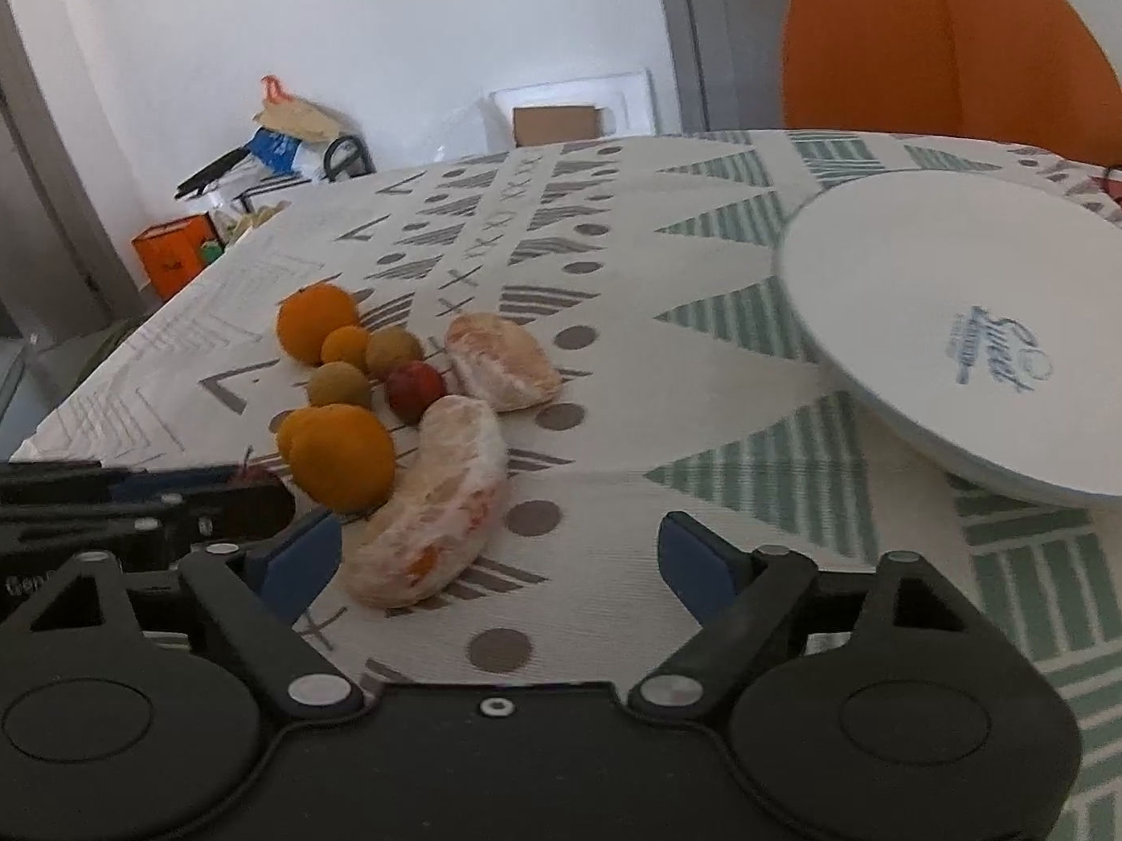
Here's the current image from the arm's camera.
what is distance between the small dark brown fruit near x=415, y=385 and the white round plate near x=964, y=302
24.3 cm
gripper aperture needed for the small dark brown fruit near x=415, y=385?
2.4 cm
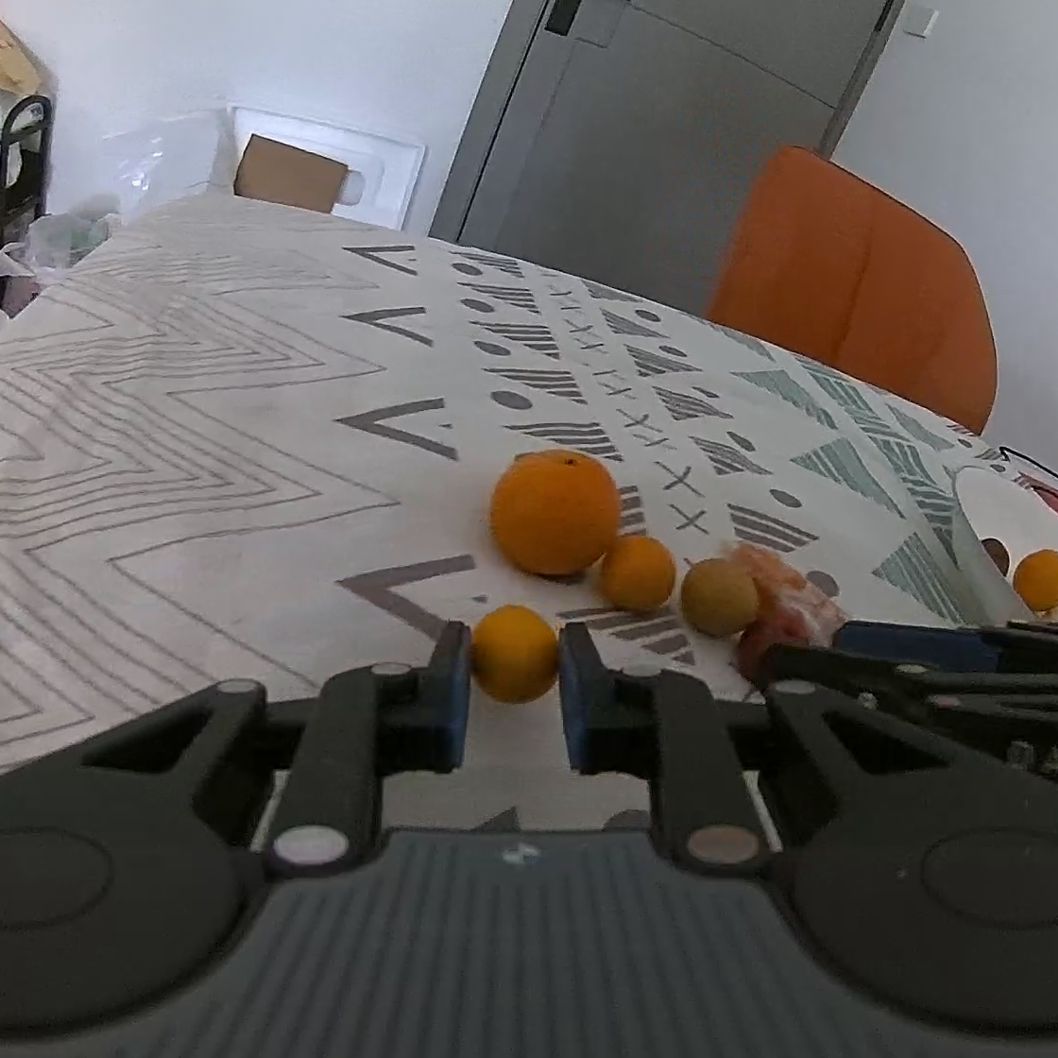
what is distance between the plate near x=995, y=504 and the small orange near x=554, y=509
33.6 cm
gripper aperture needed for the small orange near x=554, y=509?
4.1 cm
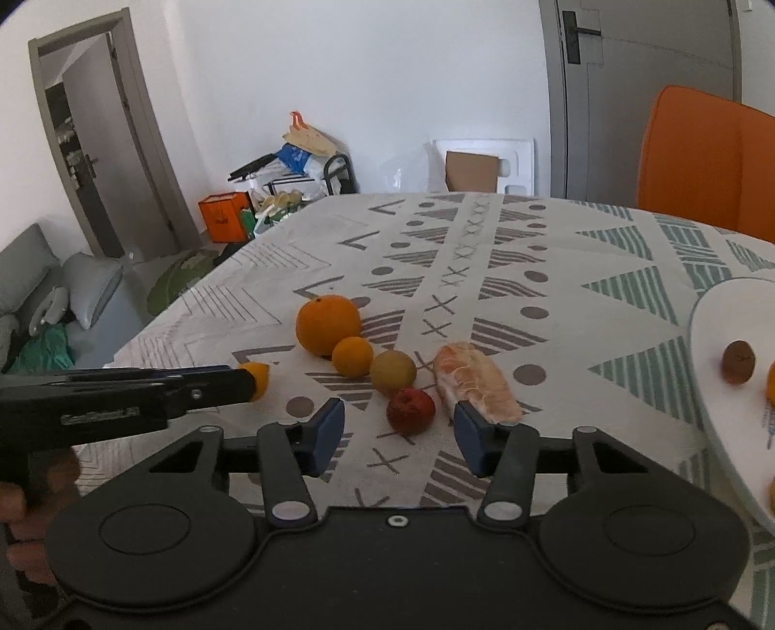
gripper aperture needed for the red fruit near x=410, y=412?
2.4 cm
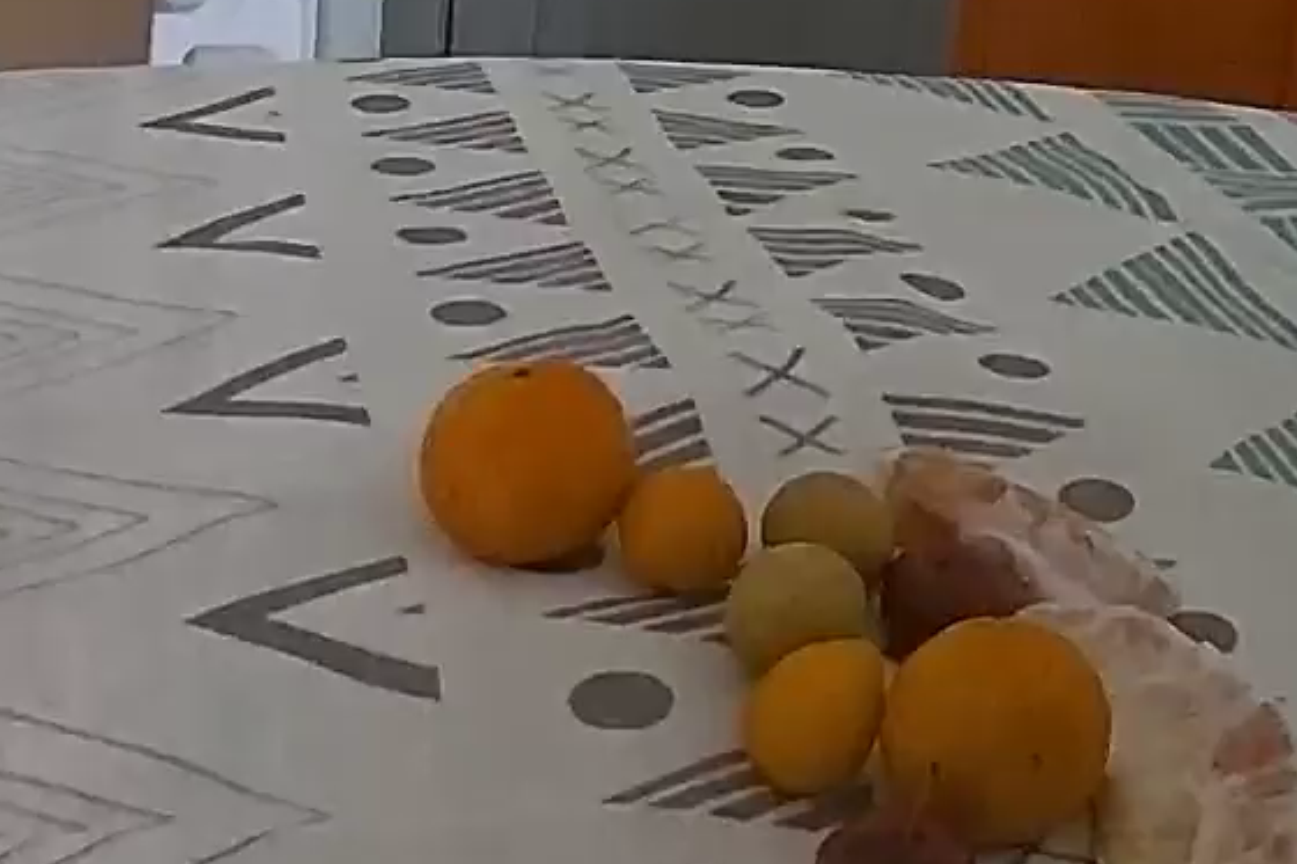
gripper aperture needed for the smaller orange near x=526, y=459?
4.2 cm
